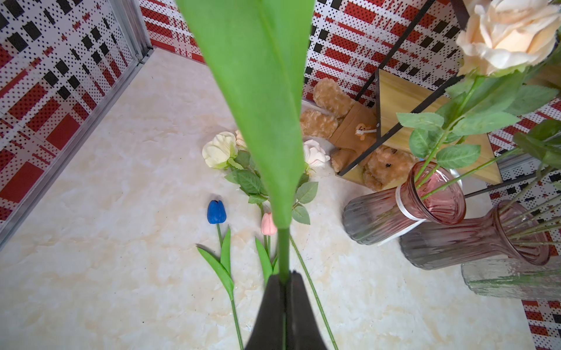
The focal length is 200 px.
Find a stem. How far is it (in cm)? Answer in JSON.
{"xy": [301, 259], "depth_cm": 41.8}
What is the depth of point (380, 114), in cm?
40.2
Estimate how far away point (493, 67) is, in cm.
16.6
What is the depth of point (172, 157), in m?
0.442
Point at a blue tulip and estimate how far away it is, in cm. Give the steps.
Location: (217, 212)
Opposite edges: (216, 201), (216, 223)
Apparent size = 223 - 201 = 22 px
True size ~ 4.2 cm
Depth = focal length * true size / apparent size = 200 * 4.2 / 22 = 38.2 cm
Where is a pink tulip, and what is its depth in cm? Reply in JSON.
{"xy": [266, 231], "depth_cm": 41.3}
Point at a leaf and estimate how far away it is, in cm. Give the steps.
Location: (458, 156)
Opposite edges: (457, 144), (460, 168)
Apparent size = sqrt((460 - 457)**2 + (168 - 144)**2) = 24 px
True size ~ 3.1 cm
Depth = focal length * true size / apparent size = 200 * 3.1 / 24 = 25.8 cm
